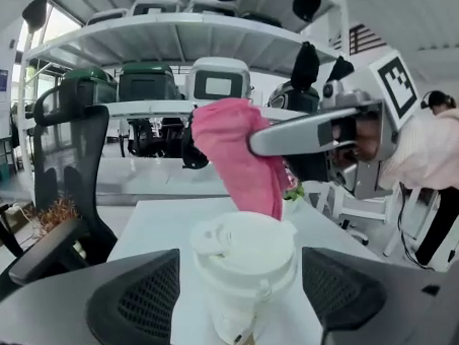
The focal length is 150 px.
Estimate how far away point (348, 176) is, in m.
0.149
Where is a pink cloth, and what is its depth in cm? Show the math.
Location: (255, 182)
Opposite edges: (211, 104), (282, 207)
Size in the image = sqrt((282 - 211)^2 + (207 - 104)^2) = 125 px
True size ≈ 12.7 cm
Distance from the camera = focal length * true size / size in the image = 150 * 12.7 / 125 = 15.2 cm
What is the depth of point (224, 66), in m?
0.643
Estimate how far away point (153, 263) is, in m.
0.061
